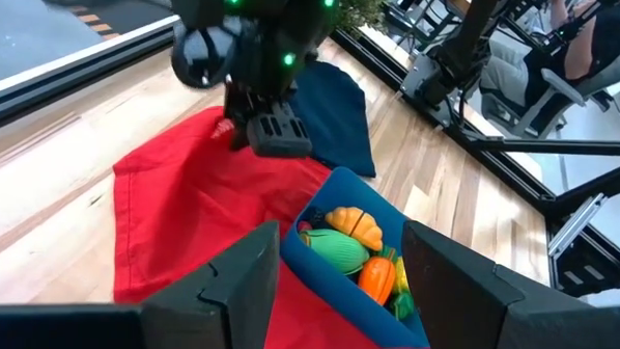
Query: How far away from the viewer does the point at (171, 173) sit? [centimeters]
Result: Around 33.1 cm.
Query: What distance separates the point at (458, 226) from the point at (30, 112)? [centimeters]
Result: About 58.8 cm.
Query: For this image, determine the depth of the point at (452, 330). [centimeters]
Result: Estimated at 7.5 cm.
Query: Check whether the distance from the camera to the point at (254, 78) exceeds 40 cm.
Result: No.
